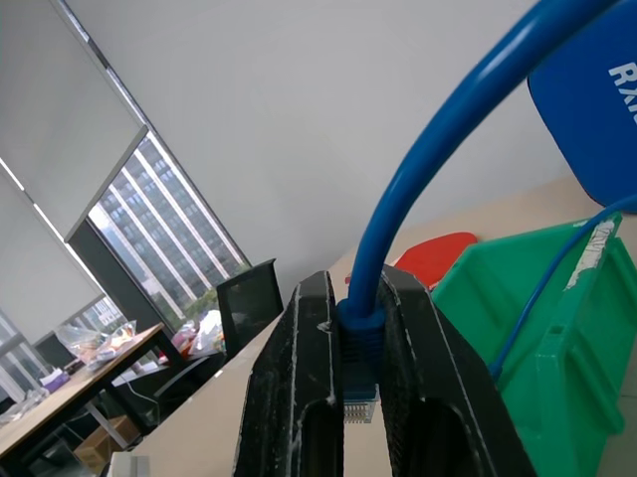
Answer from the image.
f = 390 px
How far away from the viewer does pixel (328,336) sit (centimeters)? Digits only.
6.7
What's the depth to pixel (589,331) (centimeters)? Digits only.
21.1
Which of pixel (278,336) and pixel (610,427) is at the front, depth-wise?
pixel (278,336)
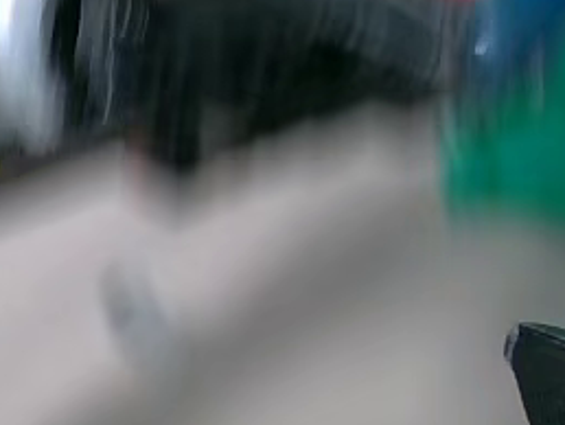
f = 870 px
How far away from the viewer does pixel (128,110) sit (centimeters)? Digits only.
16.8
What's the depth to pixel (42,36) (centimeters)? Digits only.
19.3
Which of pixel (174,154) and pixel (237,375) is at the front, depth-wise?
pixel (174,154)
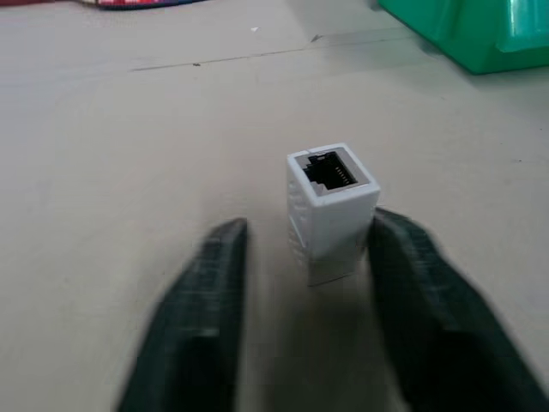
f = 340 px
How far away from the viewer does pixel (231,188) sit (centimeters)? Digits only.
12.8
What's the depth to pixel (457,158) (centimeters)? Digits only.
13.7
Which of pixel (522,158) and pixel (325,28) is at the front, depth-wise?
pixel (522,158)
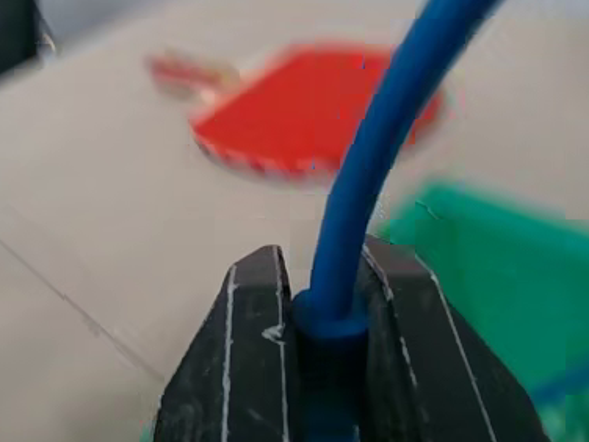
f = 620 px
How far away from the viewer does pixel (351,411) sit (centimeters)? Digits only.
8.2
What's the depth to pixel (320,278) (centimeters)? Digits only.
7.7
